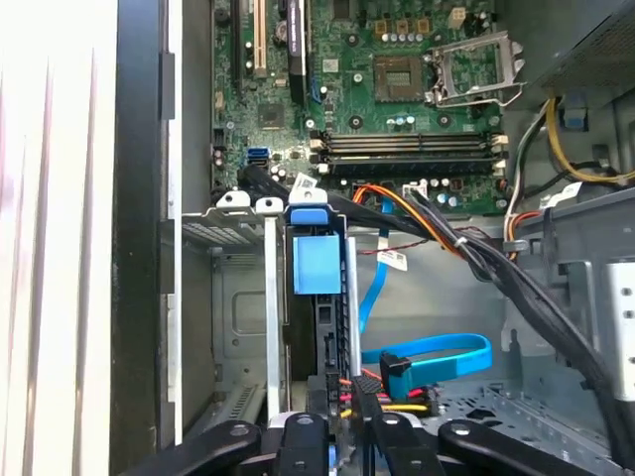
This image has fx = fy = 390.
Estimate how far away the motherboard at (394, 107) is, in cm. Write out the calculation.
Physical size ≈ 24.4 cm
Opposite edges: (212, 107), (499, 107)
Apparent size = 499 - 212 = 287 px
Distance from the camera = focal length · physical size / apparent size = 390 · 24.4 / 287 = 33.2 cm
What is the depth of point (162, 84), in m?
0.171
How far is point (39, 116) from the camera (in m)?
0.351
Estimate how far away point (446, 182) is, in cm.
32.1
